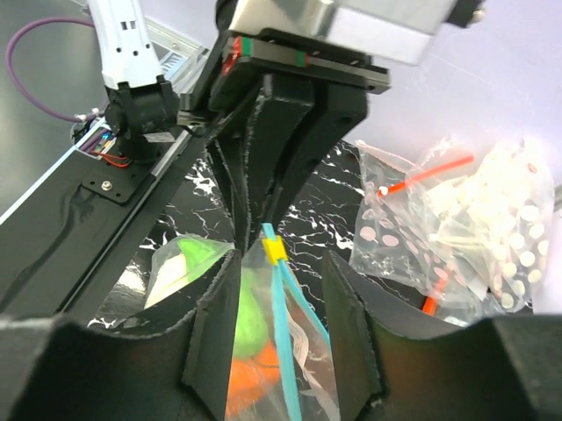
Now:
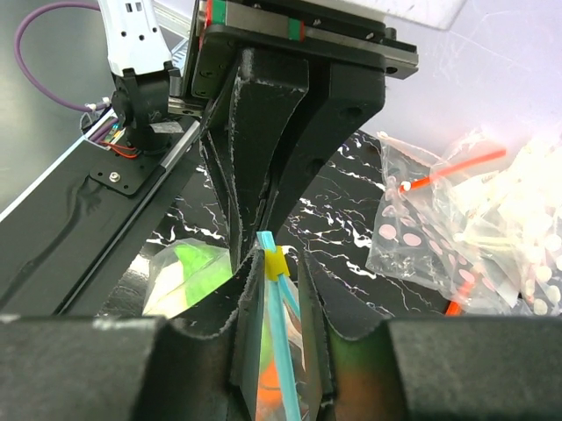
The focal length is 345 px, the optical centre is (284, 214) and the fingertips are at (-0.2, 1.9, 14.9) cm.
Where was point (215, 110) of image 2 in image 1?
[228, 121]
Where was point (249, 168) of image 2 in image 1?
[260, 168]
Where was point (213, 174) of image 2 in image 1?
[218, 177]
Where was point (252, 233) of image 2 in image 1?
[258, 225]
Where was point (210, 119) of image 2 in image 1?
[220, 129]
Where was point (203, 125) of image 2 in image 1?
[211, 134]
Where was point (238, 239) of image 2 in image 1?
[246, 231]
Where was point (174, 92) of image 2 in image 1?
[185, 107]
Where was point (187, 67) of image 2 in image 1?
[203, 86]
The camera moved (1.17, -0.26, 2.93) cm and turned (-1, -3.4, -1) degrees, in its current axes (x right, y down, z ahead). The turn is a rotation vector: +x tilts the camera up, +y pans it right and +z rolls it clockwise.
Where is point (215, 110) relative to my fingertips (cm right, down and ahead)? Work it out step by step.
Same point in image 1: (228, 121)
Lens distortion: small
With the camera's turn undone = (228, 121) rotated by (1, 3.4, 1) degrees = (250, 114)
Disparity in x = 250 - 215 = 35 px
Pixels from centre = 250 - 284 = -34 px
Depth = (focal length * move right - pixels from centre * move ahead) / disparity = (345 * 1.17 - (-34) * 2.93) / 35 = (403.65 - (-99.62)) / 35 = 503.27 / 35 = 14.4 cm
Right of the camera = (x - centre x) * depth / focal length = (215 - 284) * 14.4 / 345 = -2.9 cm
Down from the camera = (y - centre y) * depth / focal length = (110 - 214) * 14.4 / 345 = -4.3 cm
From the fingertips = (right, down, depth) - fingertips = (-2.9, -4.3, 14.4) - (-0.2, 1.9, 14.9) = (-2.7, -6.2, -0.5) cm
Between the fingers? no
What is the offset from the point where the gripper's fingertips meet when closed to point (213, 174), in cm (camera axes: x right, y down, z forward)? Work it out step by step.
Same point in image 1: (218, 177)
Lens distortion: small
With the camera's turn undone = (218, 177) rotated by (1, 3.4, 1) degrees = (240, 170)
Disparity in x = 240 - 213 = 27 px
Pixels from centre = 240 - 284 = -44 px
Depth = (focal length * move right - pixels from centre * move ahead) / disparity = (345 * 1.17 - (-44) * 2.93) / 27 = (403.65 - (-128.92)) / 27 = 532.57 / 27 = 19.7 cm
Right of the camera = (x - centre x) * depth / focal length = (213 - 284) * 19.7 / 345 = -4.1 cm
Down from the camera = (y - centre y) * depth / focal length = (174 - 214) * 19.7 / 345 = -2.3 cm
From the fingertips = (right, down, depth) - fingertips = (-4.1, -2.3, 19.7) - (-0.2, 1.9, 14.9) = (-3.9, -4.2, 4.8) cm
Between the fingers? no
